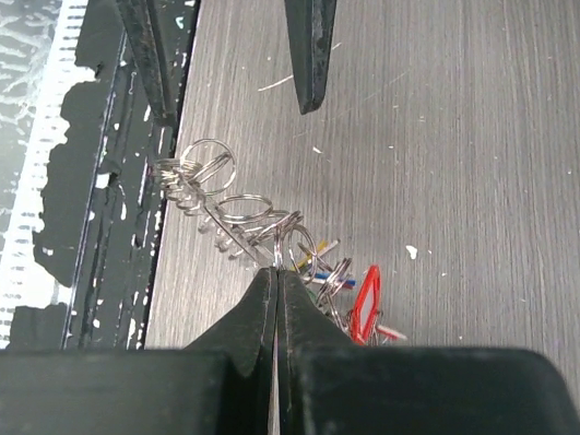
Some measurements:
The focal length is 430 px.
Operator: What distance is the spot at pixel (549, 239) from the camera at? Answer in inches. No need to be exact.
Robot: 12
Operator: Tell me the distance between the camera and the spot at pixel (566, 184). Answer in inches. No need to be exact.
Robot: 13
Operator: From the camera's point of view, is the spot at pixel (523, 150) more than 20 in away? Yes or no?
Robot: no
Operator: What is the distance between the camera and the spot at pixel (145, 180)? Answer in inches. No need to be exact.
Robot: 14
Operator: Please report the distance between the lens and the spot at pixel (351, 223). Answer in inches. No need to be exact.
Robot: 13
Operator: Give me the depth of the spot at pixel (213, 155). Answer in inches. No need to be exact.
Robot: 14
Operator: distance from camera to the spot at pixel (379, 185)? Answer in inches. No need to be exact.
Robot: 13
